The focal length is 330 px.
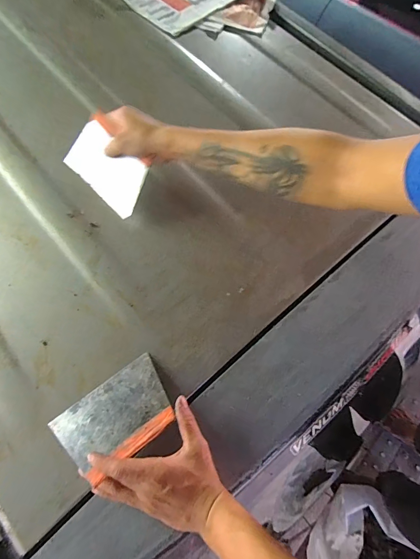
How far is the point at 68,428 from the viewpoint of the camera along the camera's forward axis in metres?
0.41

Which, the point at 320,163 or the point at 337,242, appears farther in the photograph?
the point at 337,242

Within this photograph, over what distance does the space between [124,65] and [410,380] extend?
139.8 centimetres

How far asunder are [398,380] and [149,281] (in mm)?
915

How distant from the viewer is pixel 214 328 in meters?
0.47

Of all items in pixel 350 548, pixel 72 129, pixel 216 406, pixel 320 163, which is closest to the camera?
pixel 320 163

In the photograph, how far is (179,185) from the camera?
1.789 ft

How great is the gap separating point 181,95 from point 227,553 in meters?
0.70

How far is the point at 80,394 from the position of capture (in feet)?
1.41

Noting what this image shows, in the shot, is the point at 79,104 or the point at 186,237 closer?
the point at 186,237

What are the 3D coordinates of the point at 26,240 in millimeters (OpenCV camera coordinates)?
(-294, -62, 511)

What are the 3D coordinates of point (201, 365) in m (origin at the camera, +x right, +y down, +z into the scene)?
(-0.012, 0.119, 0.454)

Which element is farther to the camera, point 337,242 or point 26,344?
point 337,242

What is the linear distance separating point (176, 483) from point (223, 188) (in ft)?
1.39

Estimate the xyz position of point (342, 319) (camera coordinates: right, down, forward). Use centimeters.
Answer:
(19.9, 6.1, 50.1)

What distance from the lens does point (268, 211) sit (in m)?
0.54

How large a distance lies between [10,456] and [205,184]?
1.560 ft

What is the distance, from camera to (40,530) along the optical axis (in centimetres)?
39.3

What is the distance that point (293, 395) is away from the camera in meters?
0.45

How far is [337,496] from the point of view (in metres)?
1.00

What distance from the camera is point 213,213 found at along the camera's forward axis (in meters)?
0.54

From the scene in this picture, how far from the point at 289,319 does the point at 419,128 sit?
0.50m

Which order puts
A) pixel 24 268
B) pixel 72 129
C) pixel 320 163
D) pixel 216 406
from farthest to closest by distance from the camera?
pixel 72 129 > pixel 24 268 > pixel 216 406 > pixel 320 163
